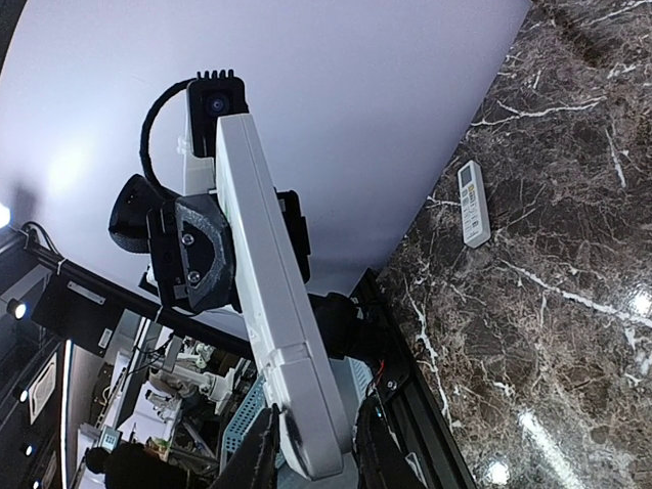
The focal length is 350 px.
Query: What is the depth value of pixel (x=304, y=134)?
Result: 23.5 in
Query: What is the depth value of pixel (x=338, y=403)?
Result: 3.6 in
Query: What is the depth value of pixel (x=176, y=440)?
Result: 120.1 in
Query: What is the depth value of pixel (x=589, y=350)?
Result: 9.4 in
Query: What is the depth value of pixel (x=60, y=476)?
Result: 135.7 in
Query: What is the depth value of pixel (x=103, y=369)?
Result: 192.1 in
